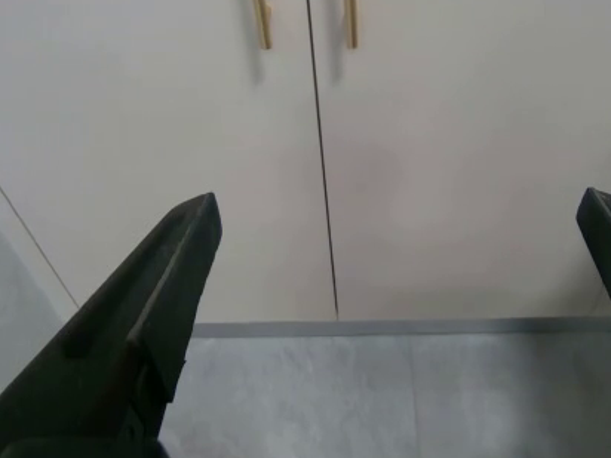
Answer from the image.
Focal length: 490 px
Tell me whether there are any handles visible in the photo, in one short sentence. Yes, two gold-coloured handles are visible at the top.
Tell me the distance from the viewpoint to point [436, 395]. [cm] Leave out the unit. 73.8
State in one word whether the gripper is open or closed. Open
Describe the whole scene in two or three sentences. Two pale cabinet doors meet at a dark vertical seam, with a gold-coloured bar handle on each side of it near the top of the view. Below the doors is a grey strip and a grey floor. Dark gripper fingers reach in from the left and right edges.
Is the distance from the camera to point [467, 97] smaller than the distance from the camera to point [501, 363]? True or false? True
